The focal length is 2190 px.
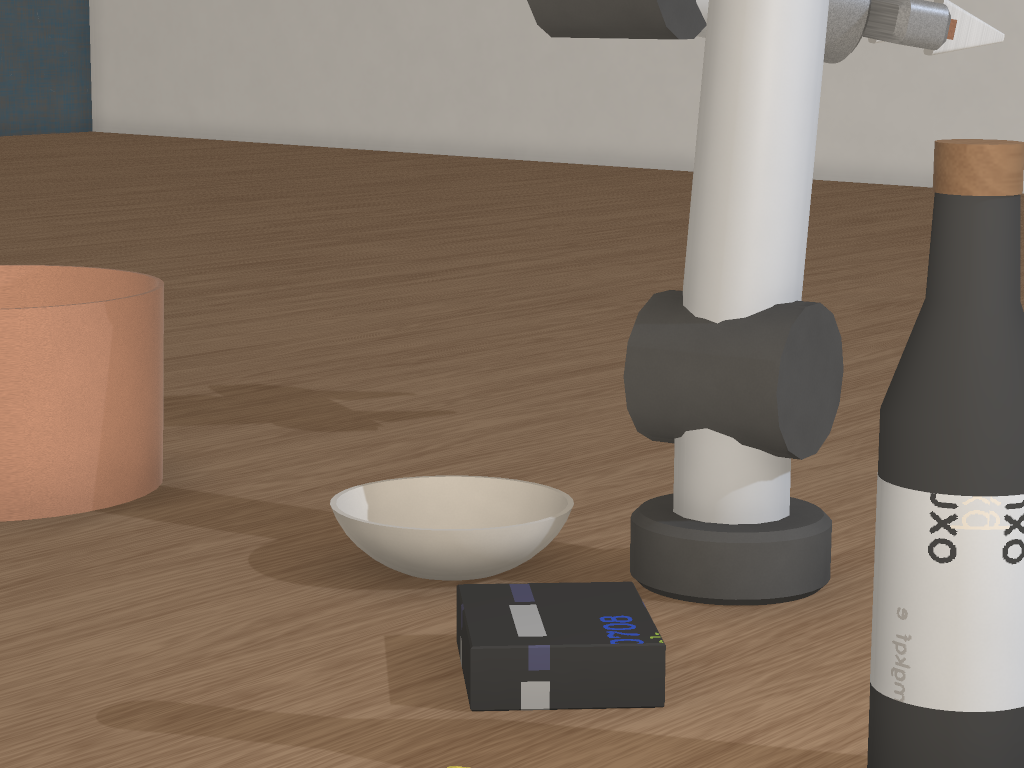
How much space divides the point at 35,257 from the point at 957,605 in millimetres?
1764

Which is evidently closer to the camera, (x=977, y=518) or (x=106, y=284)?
(x=977, y=518)

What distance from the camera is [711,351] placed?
101.2 centimetres

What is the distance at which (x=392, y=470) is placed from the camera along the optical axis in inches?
51.42

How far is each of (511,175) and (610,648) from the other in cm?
266.9

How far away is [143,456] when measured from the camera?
1.23 m

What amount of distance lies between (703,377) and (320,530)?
252 mm

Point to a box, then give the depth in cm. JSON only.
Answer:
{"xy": [559, 647], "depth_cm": 86.3}

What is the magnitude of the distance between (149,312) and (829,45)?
406mm

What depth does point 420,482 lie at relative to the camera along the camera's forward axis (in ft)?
3.72

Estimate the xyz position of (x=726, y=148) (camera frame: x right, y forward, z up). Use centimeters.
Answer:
(10.0, 101.7, 10.9)

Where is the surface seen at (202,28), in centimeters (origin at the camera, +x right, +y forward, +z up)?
(-61.0, 431.0, 70.0)

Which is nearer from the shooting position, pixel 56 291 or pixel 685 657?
pixel 685 657

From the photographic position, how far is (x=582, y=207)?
9.732ft

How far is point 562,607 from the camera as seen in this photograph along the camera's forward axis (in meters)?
0.92

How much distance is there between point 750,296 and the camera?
3.330ft

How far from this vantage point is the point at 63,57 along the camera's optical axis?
4485 mm

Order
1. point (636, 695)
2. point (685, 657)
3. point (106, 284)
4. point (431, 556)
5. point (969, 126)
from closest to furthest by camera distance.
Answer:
point (636, 695) < point (685, 657) < point (431, 556) < point (106, 284) < point (969, 126)
